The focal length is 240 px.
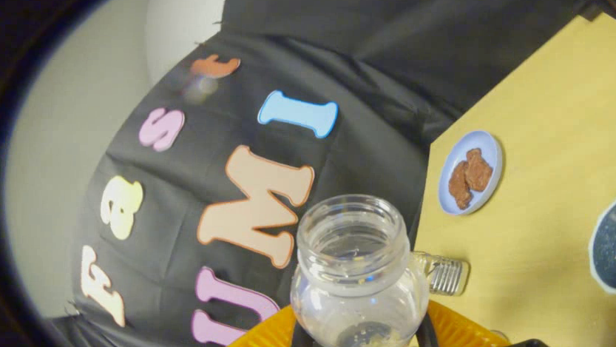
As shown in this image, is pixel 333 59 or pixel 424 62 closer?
pixel 424 62

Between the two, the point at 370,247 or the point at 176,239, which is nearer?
the point at 370,247

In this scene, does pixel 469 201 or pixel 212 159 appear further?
pixel 212 159

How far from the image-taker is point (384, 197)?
794mm

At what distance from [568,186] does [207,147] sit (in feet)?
3.403

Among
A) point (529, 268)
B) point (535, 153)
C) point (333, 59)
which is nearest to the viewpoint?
point (529, 268)

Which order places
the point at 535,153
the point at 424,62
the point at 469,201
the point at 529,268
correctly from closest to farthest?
the point at 529,268
the point at 535,153
the point at 469,201
the point at 424,62

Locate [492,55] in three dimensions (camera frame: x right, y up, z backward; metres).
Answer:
(0.696, 0.616, -0.671)

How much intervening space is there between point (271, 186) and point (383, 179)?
0.391m

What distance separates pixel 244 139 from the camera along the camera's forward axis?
2.989ft

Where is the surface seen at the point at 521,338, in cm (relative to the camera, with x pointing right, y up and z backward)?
(24.6, -22.6, -13.4)

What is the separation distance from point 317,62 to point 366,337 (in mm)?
1338

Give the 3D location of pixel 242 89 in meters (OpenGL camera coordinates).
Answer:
(-0.326, 0.449, -1.054)

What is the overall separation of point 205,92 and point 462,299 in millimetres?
1284

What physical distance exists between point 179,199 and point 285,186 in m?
0.401

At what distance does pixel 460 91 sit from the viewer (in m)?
0.960

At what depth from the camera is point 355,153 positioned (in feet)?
2.906

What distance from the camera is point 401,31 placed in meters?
0.863

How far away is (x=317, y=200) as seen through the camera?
79.1 cm

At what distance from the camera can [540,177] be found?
0.815 feet

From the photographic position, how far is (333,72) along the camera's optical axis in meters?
1.128

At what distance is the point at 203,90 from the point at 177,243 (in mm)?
796

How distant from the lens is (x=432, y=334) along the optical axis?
0.241ft
